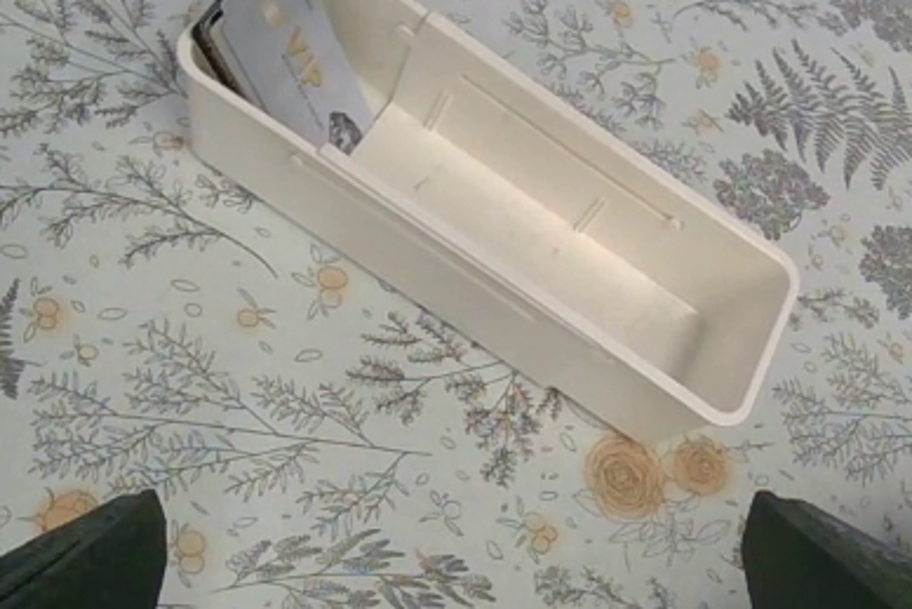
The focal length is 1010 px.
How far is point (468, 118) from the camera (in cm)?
46.5
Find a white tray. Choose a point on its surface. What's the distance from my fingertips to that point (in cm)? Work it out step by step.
Where the fingertips would meet: pixel (460, 522), depth: about 14.9 cm
White tray: pixel (494, 205), depth: about 47.9 cm
Ahead = object depth - fingertip depth = 47.9 - 14.9 = 33.0 cm
Right of the fingertips: about 1.1 cm
Down from the fingertips: about -10.8 cm
Straight-line distance = sqrt(ahead^2 + right^2 + down^2) = sqrt(33.0^2 + 1.1^2 + (-10.8)^2) = 34.7 cm
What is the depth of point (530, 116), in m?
0.447
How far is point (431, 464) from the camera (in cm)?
42.6
